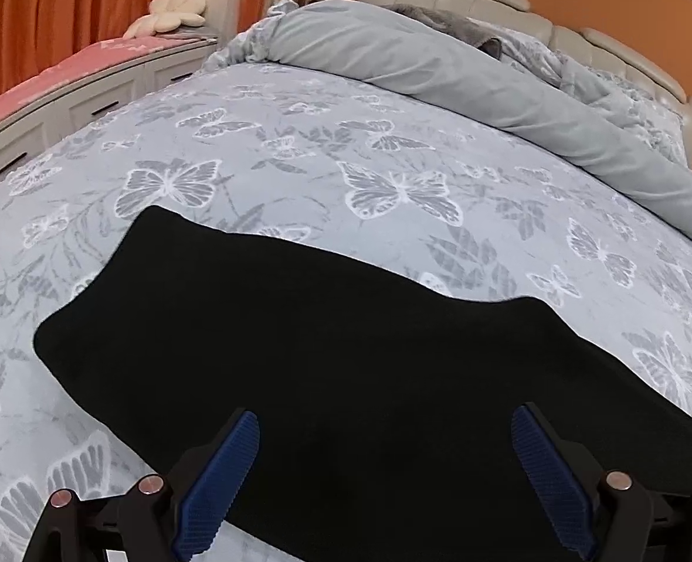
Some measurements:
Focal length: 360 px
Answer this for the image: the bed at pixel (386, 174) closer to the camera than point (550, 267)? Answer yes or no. No
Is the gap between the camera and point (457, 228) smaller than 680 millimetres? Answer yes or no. Yes
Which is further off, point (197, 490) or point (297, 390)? Point (297, 390)
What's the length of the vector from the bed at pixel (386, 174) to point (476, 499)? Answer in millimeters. 383 millimetres
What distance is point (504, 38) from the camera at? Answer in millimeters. 984 millimetres
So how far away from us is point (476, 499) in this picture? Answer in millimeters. 168 millimetres
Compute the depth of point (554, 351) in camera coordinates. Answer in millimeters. 247 millimetres
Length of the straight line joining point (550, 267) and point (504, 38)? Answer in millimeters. 1106 millimetres
